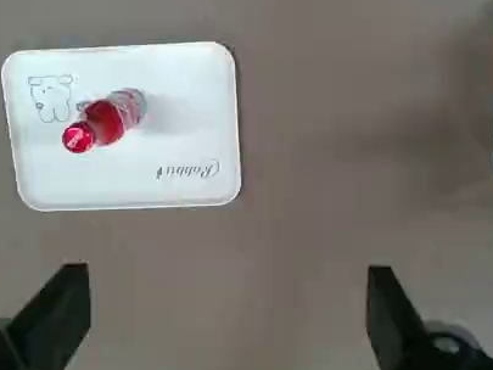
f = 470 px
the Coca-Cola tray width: 22.3 centimeters
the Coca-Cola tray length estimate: 31.3 centimeters
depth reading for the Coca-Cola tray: 65.0 centimeters
